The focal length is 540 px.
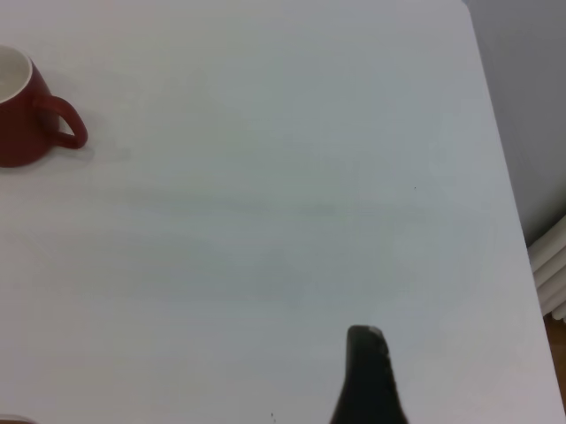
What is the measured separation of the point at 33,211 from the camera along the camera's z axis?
0.517 meters

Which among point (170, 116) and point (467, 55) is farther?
point (467, 55)

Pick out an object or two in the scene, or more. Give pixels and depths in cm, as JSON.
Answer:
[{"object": "red cup", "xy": [22, 115], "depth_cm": 48.1}]

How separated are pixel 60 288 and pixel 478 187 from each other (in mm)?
429

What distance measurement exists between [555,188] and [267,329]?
0.797m

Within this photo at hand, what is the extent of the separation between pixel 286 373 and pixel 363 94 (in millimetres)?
336

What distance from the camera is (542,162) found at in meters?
0.976

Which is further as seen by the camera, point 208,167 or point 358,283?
point 208,167

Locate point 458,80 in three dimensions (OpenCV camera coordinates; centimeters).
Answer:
(21.7, -16.4, 65.4)

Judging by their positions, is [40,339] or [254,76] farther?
[254,76]

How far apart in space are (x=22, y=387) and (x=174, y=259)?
0.530ft

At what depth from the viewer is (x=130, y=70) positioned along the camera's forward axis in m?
0.615

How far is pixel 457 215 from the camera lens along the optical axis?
559 millimetres

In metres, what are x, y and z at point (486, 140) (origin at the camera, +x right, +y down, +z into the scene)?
(0.235, -0.086, 0.611)

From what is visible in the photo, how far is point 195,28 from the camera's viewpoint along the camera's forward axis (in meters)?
0.658

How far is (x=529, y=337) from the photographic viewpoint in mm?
499

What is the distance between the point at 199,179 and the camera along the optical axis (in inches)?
21.72

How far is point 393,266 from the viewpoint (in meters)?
0.523
